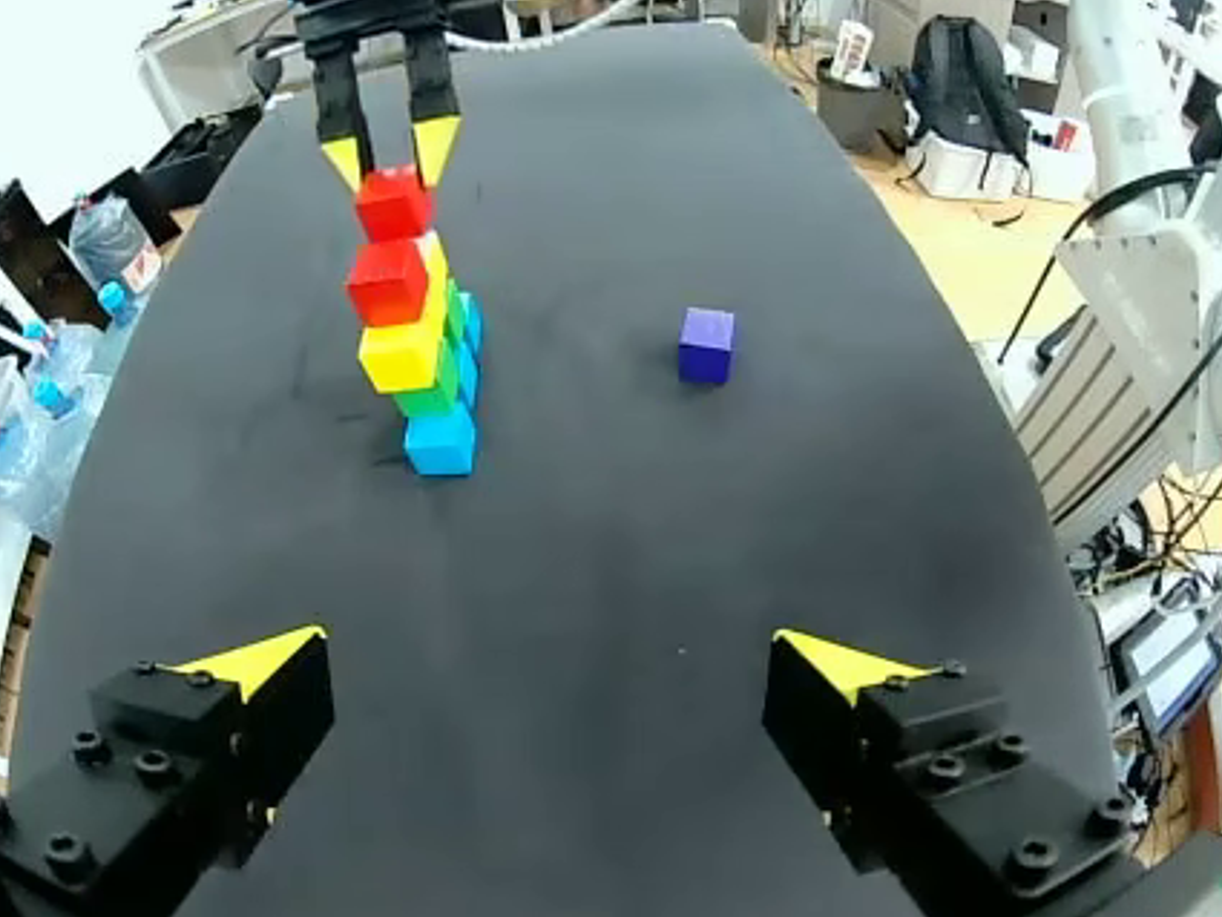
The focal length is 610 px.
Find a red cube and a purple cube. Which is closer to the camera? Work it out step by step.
Red cube: at (386, 283), depth ≈ 26.6 cm
Purple cube: at (705, 349), depth ≈ 33.1 cm
Compare the depths: 26.6 < 33.1
Closer: red cube
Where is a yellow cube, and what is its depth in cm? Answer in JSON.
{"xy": [398, 355], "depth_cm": 28.2}
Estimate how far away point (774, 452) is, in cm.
31.8
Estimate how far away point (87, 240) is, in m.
1.553
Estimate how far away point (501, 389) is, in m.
0.372
